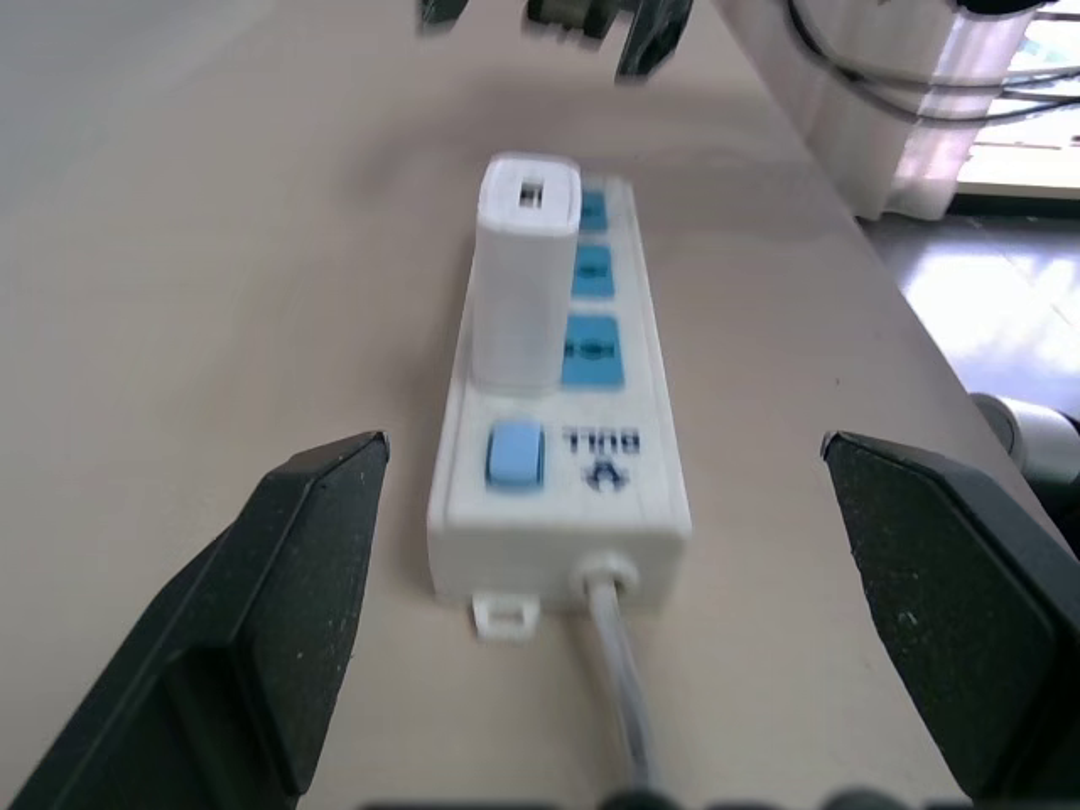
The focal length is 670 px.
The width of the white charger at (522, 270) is 2 centimeters.
